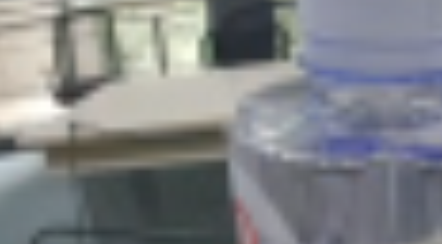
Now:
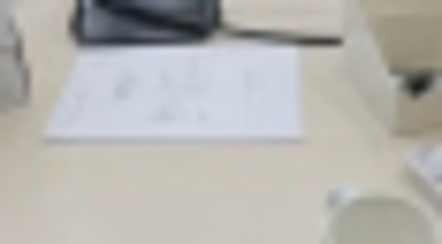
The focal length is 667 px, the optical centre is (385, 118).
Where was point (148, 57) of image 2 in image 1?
out of view
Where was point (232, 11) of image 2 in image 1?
out of view
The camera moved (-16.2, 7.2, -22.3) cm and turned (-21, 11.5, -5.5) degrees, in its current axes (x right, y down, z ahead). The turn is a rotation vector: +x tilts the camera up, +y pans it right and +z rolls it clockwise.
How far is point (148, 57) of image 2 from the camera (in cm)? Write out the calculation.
Same point in image 1: out of view, so can't triangulate
Depth by eye ≈ 82.7 cm
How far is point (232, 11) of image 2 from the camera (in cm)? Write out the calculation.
Same point in image 1: out of view, so can't triangulate
Depth by eye ≈ 94.9 cm
